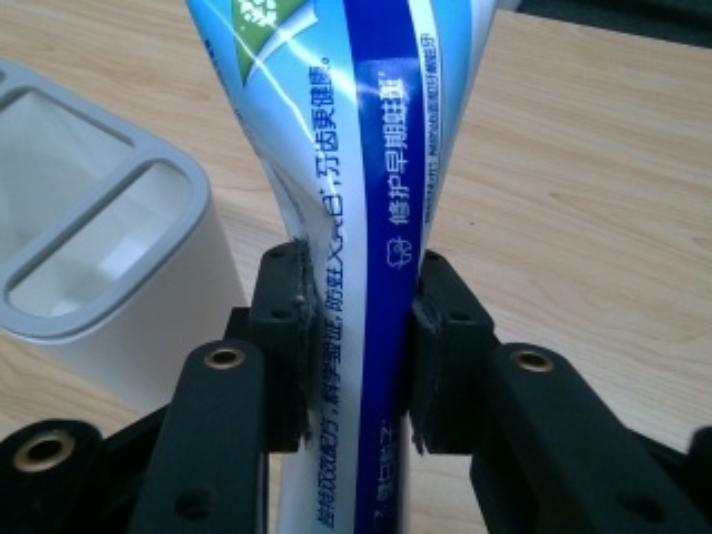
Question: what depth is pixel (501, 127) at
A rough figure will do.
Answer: 32 cm

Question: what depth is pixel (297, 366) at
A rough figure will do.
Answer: 8 cm

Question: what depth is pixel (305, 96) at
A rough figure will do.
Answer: 7 cm

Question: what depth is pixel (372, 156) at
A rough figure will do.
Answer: 7 cm

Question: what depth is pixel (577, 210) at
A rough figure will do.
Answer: 29 cm

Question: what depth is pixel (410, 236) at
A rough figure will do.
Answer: 8 cm

